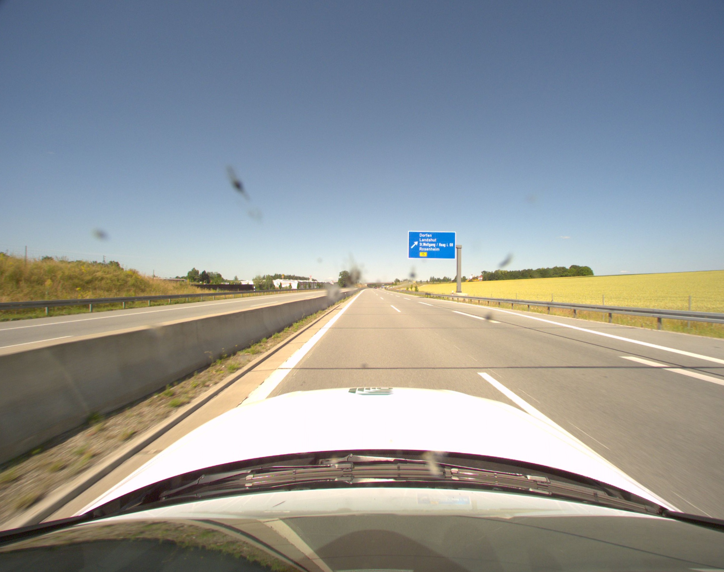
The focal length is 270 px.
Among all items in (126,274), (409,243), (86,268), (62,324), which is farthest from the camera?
(409,243)

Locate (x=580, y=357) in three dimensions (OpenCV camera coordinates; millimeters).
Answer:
(4529, 1534, 5738)

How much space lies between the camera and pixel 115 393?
323cm

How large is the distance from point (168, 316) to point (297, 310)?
654 cm

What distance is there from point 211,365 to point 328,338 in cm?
343

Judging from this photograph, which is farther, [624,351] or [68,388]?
[624,351]

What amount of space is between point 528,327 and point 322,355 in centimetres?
820

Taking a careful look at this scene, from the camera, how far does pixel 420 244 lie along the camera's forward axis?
39.6 m

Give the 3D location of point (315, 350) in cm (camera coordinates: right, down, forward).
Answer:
(-124, 157, 659)

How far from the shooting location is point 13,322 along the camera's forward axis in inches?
431

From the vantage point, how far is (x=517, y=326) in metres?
10.6

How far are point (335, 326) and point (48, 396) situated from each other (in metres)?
7.96

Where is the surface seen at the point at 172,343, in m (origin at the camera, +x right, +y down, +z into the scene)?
(-3.17, 0.96, 4.41)

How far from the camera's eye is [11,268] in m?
16.6

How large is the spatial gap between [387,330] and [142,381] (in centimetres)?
682

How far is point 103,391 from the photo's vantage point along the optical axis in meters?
3.16

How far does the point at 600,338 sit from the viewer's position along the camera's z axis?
7.96 metres

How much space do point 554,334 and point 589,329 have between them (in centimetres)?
211

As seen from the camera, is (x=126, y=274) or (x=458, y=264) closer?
(x=126, y=274)

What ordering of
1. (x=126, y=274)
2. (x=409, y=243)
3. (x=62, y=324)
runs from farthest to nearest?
(x=409, y=243) → (x=126, y=274) → (x=62, y=324)

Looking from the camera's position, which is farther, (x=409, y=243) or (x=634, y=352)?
(x=409, y=243)

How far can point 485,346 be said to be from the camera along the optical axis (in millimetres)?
6868

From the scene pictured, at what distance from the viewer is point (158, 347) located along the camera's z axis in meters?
4.13
